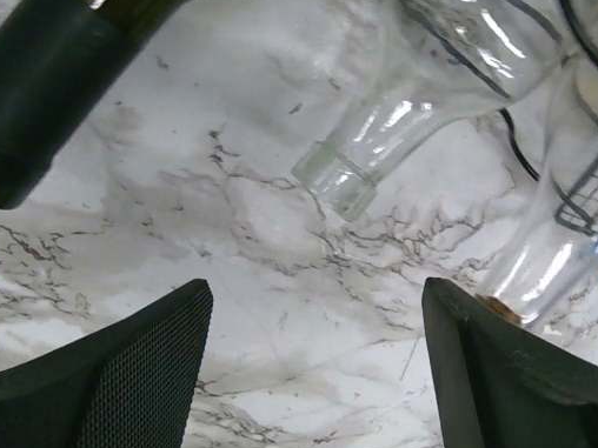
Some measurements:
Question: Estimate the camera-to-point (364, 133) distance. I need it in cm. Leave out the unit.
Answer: 22.8

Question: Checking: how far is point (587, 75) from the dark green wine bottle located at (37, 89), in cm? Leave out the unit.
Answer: 24.7

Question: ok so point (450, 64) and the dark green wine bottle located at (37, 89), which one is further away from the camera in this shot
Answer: point (450, 64)

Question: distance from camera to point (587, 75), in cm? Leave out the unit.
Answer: 24.8

